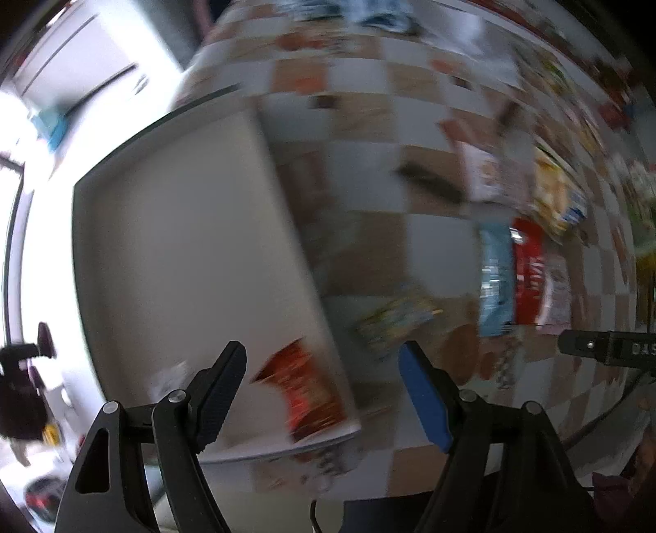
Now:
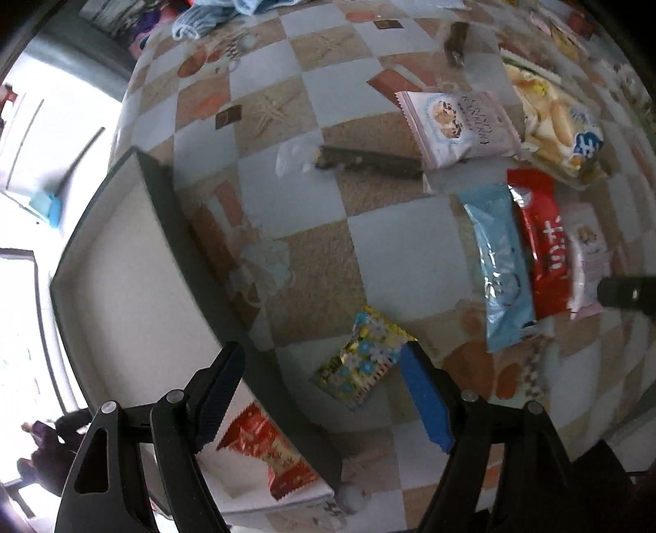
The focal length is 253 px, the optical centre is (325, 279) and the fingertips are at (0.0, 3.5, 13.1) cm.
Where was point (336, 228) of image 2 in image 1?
[397, 217]
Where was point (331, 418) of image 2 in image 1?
[358, 367]
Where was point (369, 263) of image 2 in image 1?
[415, 249]
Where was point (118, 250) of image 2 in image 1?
[177, 172]
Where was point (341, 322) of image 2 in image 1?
[386, 286]
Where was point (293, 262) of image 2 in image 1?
[359, 232]
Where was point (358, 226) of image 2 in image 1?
[413, 222]
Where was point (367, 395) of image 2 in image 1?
[392, 351]
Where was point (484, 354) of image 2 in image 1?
[474, 336]
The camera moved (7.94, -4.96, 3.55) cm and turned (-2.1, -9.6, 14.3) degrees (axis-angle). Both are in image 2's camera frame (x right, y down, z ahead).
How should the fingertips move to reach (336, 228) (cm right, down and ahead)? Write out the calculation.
Match in image 1: (397, 217)
Lens distortion: small
Corrected for the turn = (397, 217) rotated by (2.1, 9.6, -14.3) degrees = (426, 181)
Disparity in x = 426 - 336 = 90 px
Pixels from centre = 426 - 325 = 101 px
Depth = (focal length * move right - pixels from centre * move ahead) / disparity = (253 * 7.94 - 101 * 3.55) / 90 = (2008.82 - 358.55) / 90 = 1650.27 / 90 = 18.3 cm
Right of the camera = (x - centre x) * depth / focal length = (336 - 325) * 18.3 / 253 = 0.8 cm
Down from the camera = (y - centre y) * depth / focal length = (228 - 279) * 18.3 / 253 = -3.7 cm
Offset = (right, down, depth) - fingertips = (0.8, -3.7, 18.3) - (0.0, 3.5, 13.1) = (0.8, -7.2, 5.2) cm
If I closed now, would that point be between the fingertips? no
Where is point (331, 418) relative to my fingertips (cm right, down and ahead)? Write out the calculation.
Match in image 1: (358, 367)
Lens distortion: noticeable, but triangulation still works here
Corrected for the turn = (358, 367) rotated by (2.1, 9.6, -14.3) degrees = (422, 344)
Disparity in x = 422 - 331 = 91 px
Pixels from centre = 422 - 325 = 97 px
Depth = (focal length * move right - pixels from centre * move ahead) / disparity = (253 * 7.94 - 97 * 3.55) / 91 = (2008.82 - 344.35) / 91 = 1664.47 / 91 = 18.3 cm
Right of the camera ~ 0.5 cm
Down from the camera ~ 11.2 cm
Offset = (right, down, depth) - fingertips = (0.5, 11.2, 18.3) - (0.0, 3.5, 13.1) = (0.5, 7.7, 5.2) cm
If I closed now, would that point be between the fingertips? no
